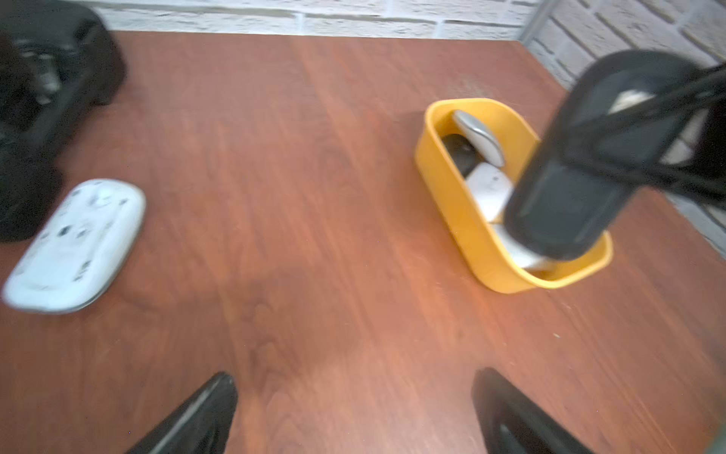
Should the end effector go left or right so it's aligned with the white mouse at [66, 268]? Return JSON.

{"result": "left"}

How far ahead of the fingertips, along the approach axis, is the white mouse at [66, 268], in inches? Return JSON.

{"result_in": 3.8}

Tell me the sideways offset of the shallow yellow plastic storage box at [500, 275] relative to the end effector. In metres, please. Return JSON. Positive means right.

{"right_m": 0.150}

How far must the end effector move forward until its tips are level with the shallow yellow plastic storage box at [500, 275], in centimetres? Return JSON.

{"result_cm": 15.8}

